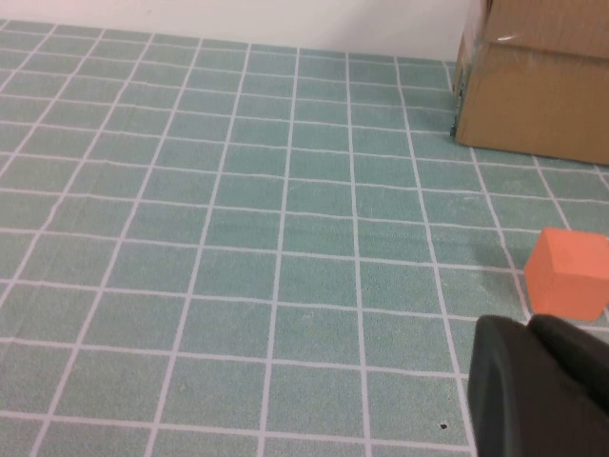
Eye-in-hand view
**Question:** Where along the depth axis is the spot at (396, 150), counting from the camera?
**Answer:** approx. 46.4 centimeters

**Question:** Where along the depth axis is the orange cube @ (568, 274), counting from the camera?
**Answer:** approx. 31.4 centimeters

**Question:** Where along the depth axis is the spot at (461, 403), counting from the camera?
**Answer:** approx. 28.8 centimeters

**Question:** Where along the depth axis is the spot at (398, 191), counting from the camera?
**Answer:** approx. 42.1 centimeters

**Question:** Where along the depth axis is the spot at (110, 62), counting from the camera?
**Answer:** approx. 54.1 centimeters

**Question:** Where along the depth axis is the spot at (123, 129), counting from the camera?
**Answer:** approx. 45.8 centimeters

